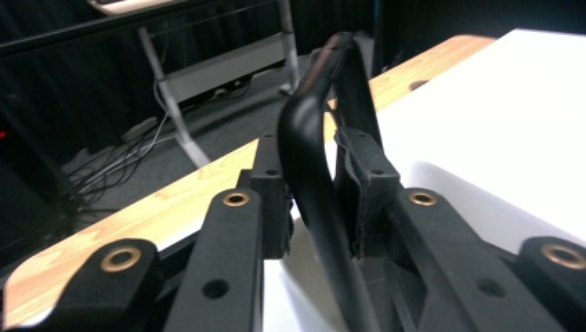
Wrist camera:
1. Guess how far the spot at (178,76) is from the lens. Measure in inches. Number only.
60
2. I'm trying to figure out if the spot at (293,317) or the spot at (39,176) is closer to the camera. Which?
spot at (293,317)
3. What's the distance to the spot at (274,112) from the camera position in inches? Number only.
71
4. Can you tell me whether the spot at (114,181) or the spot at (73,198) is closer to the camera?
spot at (73,198)
